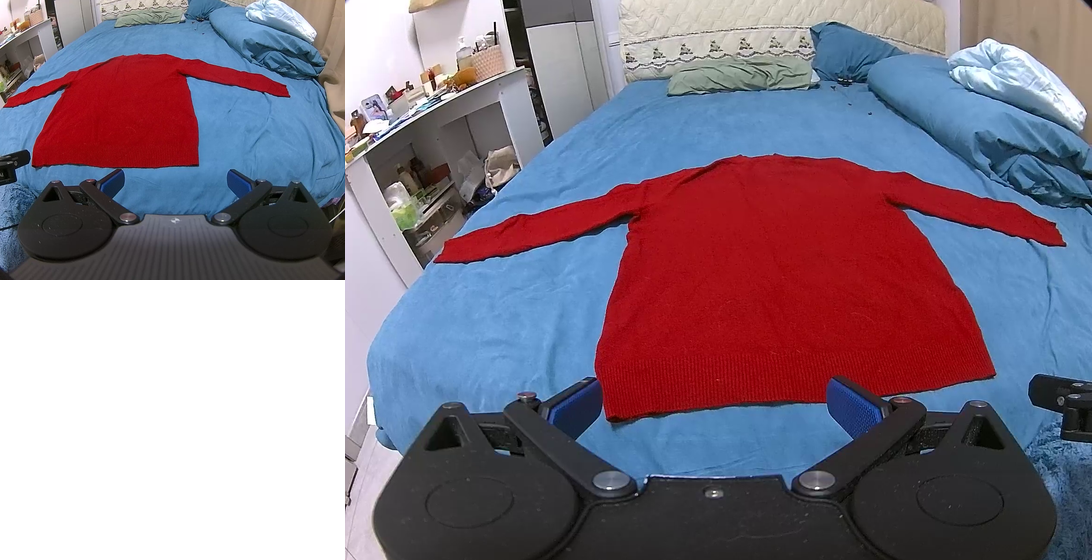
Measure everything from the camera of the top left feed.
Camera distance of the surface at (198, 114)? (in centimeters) approximately 40.5cm
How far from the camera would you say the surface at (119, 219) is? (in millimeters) approximately 57mm
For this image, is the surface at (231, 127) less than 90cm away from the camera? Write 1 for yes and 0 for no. 1
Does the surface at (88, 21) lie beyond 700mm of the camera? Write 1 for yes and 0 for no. 1
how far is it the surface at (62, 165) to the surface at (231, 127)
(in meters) approximately 0.415m
